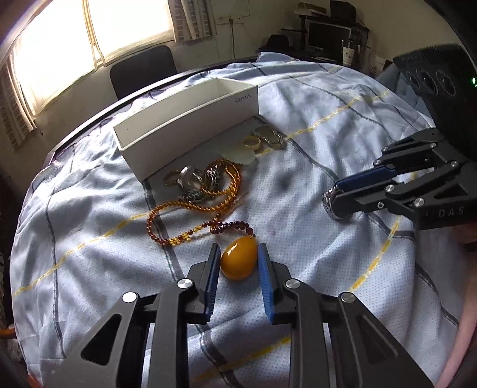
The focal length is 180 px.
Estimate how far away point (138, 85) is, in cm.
85.1
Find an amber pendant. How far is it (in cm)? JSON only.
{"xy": [239, 258], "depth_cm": 11.2}
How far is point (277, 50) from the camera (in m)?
1.075
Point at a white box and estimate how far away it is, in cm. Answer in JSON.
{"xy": [163, 131], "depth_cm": 16.4}
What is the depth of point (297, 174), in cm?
16.9
